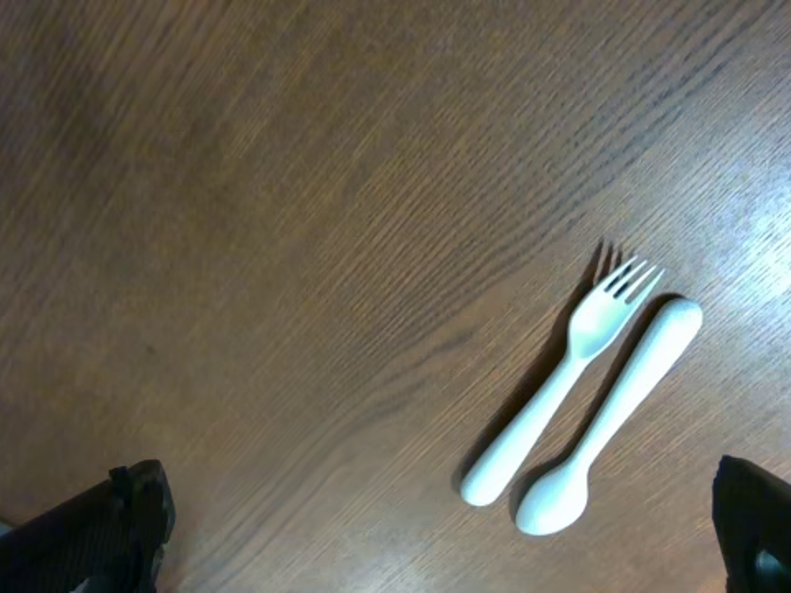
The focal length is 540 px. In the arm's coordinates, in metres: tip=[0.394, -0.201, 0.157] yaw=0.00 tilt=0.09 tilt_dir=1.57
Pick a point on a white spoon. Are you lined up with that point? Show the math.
White spoon: at (556, 496)
Spot straight below the gripper: (430, 254)
Offset right in the image ≈ 0.069 m
Offset up in the image ≈ -0.135 m
Image right, in the arm's axes = (cos(yaw), sin(yaw)) = (cos(0.00), sin(0.00)) = (1.000, 0.000)
Image up, in the arm's axes = (-sin(yaw), cos(yaw)) = (0.000, 1.000)
Move = offset right * image right + offset up * image up = 0.069 * (1.000, 0.000) + (-0.135) * (0.000, 1.000) = (0.069, -0.135) m
Target = tip + move = (0.394, -0.201) + (0.069, -0.135) = (0.463, -0.336) m
Distance to move = sqrt(0.069^2 + (-0.135)^2) = 0.152 m
Lined up (within 0.02 m)? 0.152 >= 0.02, so no
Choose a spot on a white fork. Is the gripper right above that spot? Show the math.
White fork: at (603, 312)
Spot straight below the gripper: (430, 254)
Offset right in the image ≈ 0.082 m
Offset up in the image ≈ -0.026 m
Image right, in the arm's axes = (cos(yaw), sin(yaw)) = (cos(0.00), sin(0.00)) = (1.000, 0.000)
Image up, in the arm's axes = (-sin(yaw), cos(yaw)) = (0.000, 1.000)
Move = offset right * image right + offset up * image up = 0.082 * (1.000, 0.000) + (-0.026) * (0.000, 1.000) = (0.082, -0.026) m
Target = tip + move = (0.394, -0.201) + (0.082, -0.026) = (0.476, -0.227) m
Distance to move = sqrt(0.082^2 + (-0.026)^2) = 0.086 m
Lined up (within 0.02 m)? 0.086 >= 0.02, so no
